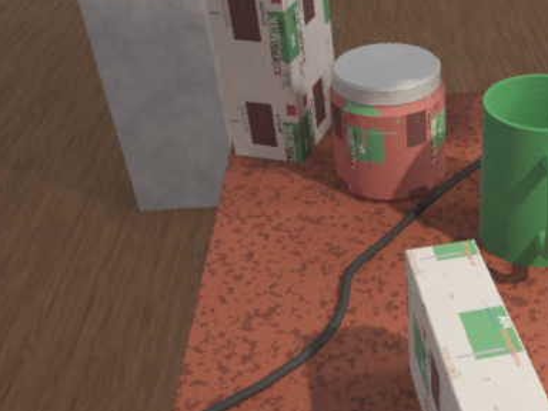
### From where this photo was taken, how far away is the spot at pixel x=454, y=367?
0.322 meters

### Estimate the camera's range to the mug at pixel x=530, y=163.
0.460 meters

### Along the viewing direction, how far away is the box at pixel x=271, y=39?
0.596 meters

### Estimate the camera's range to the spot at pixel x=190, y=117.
1.903 meters

